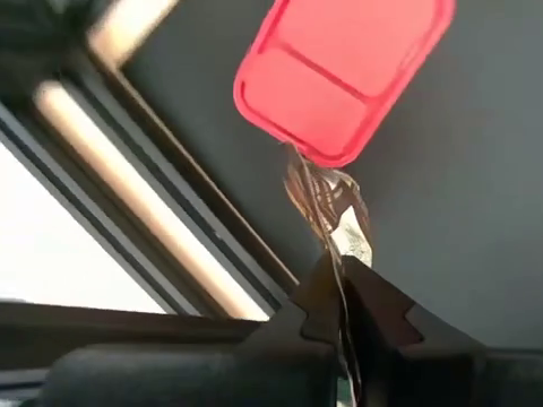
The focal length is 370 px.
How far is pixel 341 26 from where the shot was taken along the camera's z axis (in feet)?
0.350

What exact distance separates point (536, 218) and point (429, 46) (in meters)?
0.140

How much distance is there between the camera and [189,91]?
209 mm

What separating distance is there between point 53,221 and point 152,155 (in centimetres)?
8.2

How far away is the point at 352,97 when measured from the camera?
112 millimetres

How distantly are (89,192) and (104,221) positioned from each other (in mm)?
18

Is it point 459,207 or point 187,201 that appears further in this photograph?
point 187,201

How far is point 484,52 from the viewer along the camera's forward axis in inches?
6.62

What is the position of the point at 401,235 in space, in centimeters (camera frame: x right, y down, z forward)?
(7.6, 1.9, 20.8)

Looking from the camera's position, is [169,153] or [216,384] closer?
[216,384]

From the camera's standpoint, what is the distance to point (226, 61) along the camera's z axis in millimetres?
199

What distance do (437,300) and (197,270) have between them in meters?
0.149

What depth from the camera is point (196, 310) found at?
0.230 m

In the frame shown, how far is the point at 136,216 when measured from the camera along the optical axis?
0.231m

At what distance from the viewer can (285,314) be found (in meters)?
0.069

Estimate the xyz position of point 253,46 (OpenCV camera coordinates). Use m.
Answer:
(-0.005, -0.050, 0.117)

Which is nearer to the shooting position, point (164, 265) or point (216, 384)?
point (216, 384)
